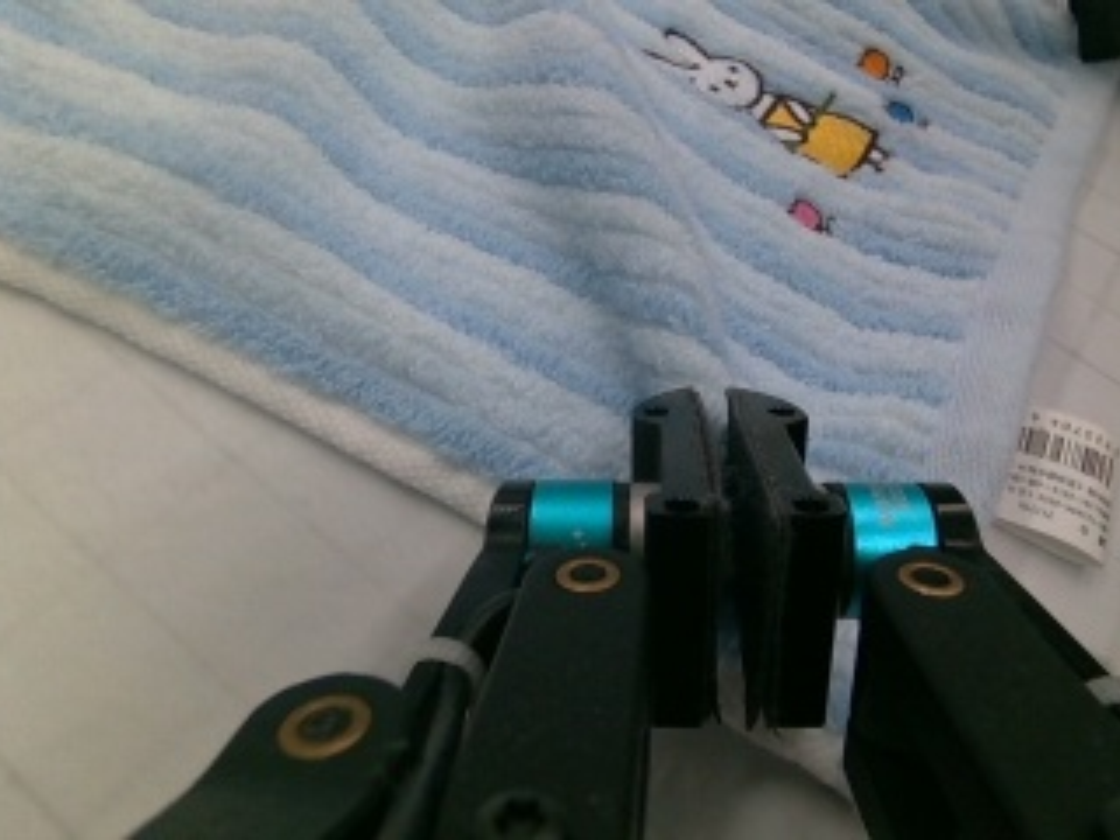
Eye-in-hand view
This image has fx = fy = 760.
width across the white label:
2 centimeters
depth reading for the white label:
14 centimeters
